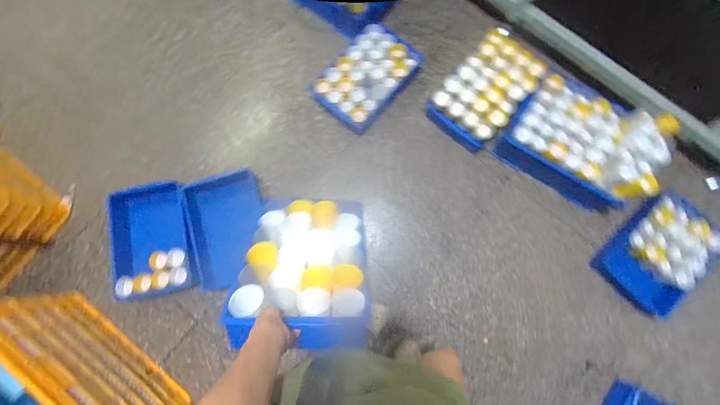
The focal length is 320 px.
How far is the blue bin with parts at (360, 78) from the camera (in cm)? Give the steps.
Edges: (400, 38), (330, 114)
True size: about 41.1 cm
Size in the image = sqrt((400 - 330)^2 + (114 - 38)^2) = 103 px
Depth = focal length * true size / size in the image = 320 * 41.1 / 103 = 127.7 cm
